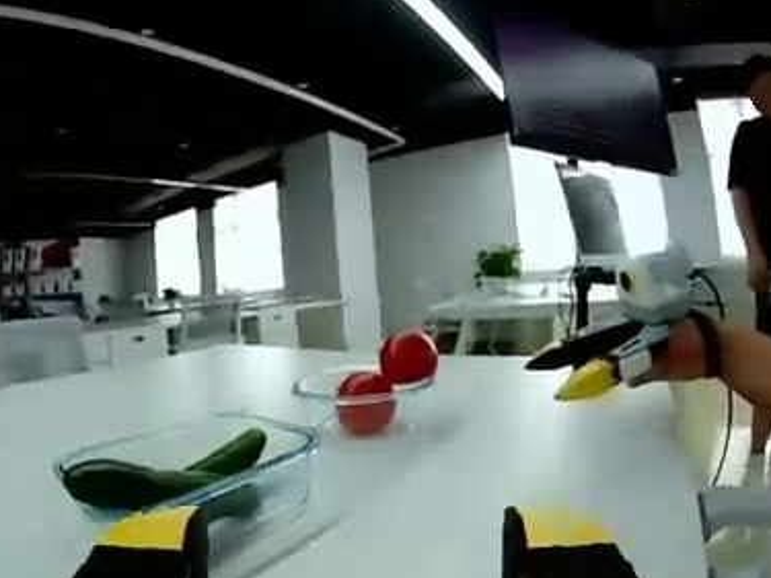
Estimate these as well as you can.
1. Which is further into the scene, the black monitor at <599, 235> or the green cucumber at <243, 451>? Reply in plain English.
Out of the black monitor at <599, 235> and the green cucumber at <243, 451>, the one further from the camera is the black monitor.
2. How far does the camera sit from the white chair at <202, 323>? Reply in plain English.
The camera sees the white chair at <202, 323> at a depth of 2.798 meters.
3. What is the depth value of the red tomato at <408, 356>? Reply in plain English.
The red tomato at <408, 356> has a depth from the camera of 0.471 meters.
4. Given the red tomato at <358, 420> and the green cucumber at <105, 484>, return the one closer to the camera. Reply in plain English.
Checking the red tomato at <358, 420> against the green cucumber at <105, 484>, the one with less depth is the green cucumber.
